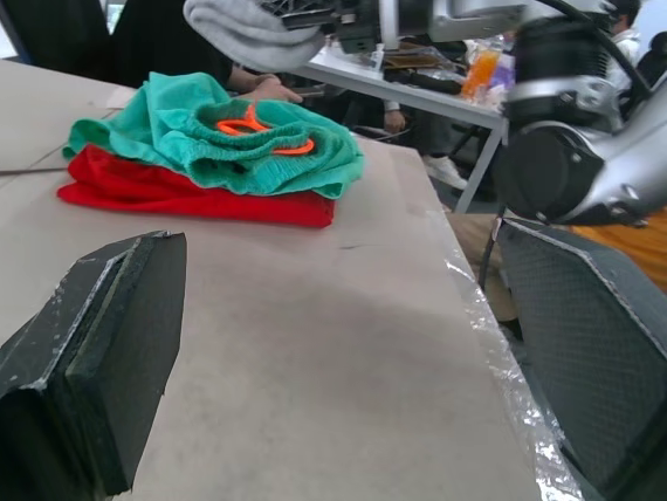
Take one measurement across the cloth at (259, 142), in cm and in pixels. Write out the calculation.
True size ~ 24.7 cm
Opposite edges: (122, 112), (362, 166)
Apparent size = sqrt((362 - 122)**2 + (166 - 112)**2) = 246 px
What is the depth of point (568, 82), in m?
0.27
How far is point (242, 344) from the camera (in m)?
0.26
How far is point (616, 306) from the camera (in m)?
0.06
